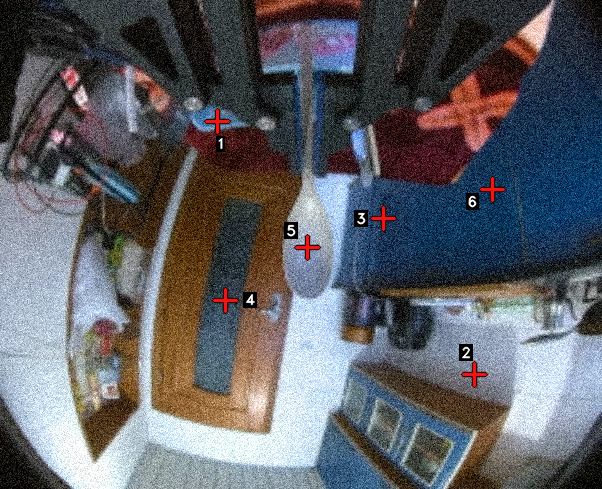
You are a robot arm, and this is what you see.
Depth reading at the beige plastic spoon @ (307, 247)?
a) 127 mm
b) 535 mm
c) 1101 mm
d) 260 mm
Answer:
a
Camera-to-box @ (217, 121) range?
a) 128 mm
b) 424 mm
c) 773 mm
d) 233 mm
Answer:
d
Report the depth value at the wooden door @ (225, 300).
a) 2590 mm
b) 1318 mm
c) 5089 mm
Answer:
b
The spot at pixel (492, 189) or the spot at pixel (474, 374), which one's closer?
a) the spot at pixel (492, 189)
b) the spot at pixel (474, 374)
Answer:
a
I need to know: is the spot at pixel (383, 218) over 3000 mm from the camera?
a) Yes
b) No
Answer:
b
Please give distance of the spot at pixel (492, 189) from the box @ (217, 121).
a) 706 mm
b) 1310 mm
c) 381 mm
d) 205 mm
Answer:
a
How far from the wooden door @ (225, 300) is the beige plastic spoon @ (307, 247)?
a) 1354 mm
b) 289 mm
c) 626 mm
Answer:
a
